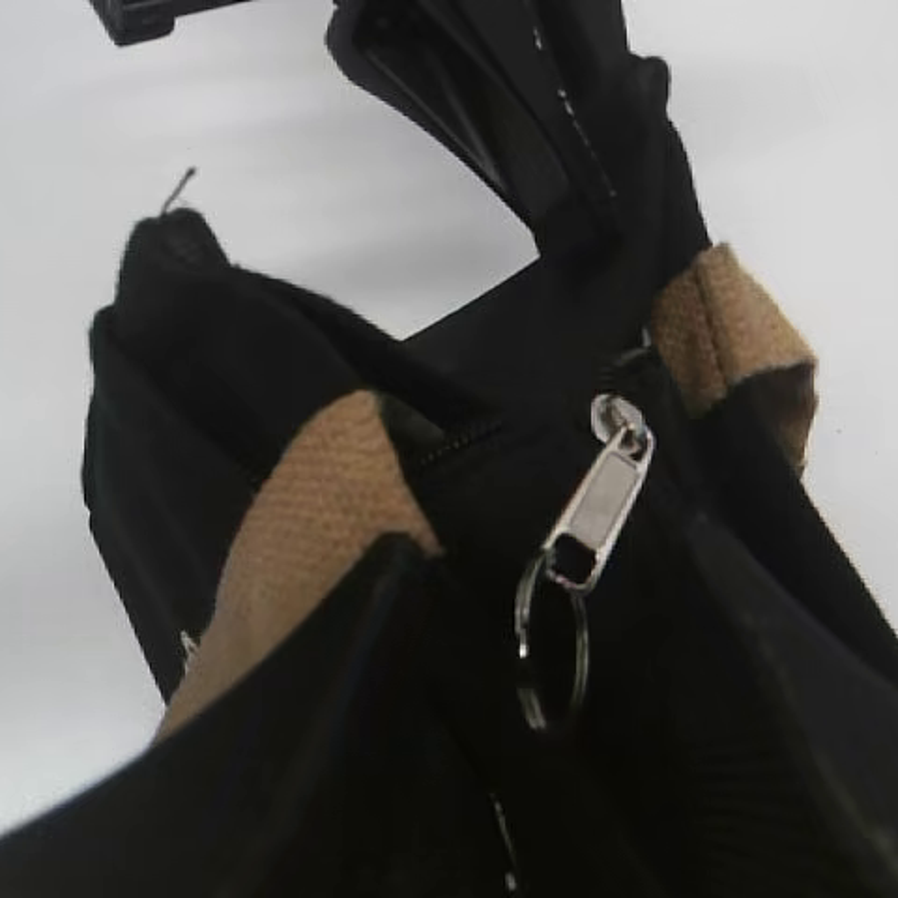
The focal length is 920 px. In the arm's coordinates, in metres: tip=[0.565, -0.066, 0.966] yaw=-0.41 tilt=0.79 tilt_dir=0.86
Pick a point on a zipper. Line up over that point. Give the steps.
Zipper: at (599, 494)
Where the gripper would land: (544, 612)
Gap right in the image ≈ 0.009 m
Gap up in the image ≈ 0.017 m
Image right, in the arm's axes = (cos(yaw), sin(yaw)) = (cos(-0.41), sin(-0.41)) = (0.917, -0.399)
Image up, in the arm's axes = (-sin(yaw), cos(yaw)) = (0.399, 0.917)
Move = gap right × image right + gap up × image up = 0.009 × (0.917, -0.399) + 0.017 × (0.399, 0.917) = (0.015, 0.012) m
New position = tip + move = (0.565, -0.066) + (0.015, 0.012) = (0.580, -0.054) m
Length of the move = √(0.015² + 0.012²) = 0.019 m
Lined up before the move (within 0.02 m)? 0.019 < 0.02, so yes
